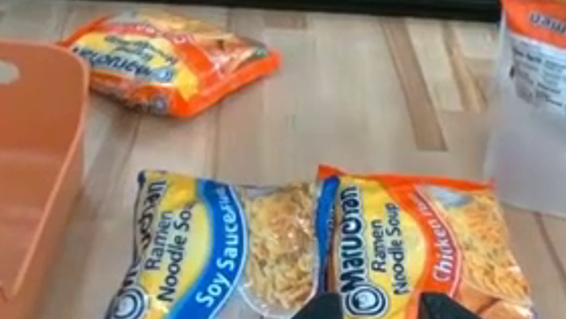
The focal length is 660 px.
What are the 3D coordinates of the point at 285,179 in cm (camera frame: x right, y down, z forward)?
(0.2, 1.4, 43.7)

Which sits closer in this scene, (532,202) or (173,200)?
(173,200)

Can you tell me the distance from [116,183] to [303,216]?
132 millimetres

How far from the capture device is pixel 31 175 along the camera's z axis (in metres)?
0.418

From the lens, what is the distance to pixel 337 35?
592 millimetres

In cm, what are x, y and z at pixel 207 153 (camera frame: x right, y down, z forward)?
(-5.0, -0.4, 45.4)

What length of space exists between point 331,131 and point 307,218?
0.130m

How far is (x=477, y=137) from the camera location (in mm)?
486

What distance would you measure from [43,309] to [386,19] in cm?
41.2

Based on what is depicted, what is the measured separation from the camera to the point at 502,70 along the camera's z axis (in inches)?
15.97

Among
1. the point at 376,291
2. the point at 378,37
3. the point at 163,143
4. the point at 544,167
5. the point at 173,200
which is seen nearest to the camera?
the point at 376,291

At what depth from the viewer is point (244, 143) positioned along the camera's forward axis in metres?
0.464

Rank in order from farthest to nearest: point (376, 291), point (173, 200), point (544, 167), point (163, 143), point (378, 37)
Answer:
point (378, 37) > point (163, 143) > point (544, 167) > point (173, 200) > point (376, 291)

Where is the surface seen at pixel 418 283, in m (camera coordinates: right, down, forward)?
(0.070, 0.064, 0.333)

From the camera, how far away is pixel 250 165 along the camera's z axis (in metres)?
0.446

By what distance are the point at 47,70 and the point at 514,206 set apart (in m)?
0.302

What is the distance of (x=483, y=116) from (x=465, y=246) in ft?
0.591

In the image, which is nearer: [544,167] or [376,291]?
[376,291]

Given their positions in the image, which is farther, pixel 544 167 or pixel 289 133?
pixel 289 133

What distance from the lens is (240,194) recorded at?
1.221 feet

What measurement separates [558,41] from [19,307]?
32.4 cm

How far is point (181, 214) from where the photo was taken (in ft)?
1.160

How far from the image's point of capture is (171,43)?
498mm
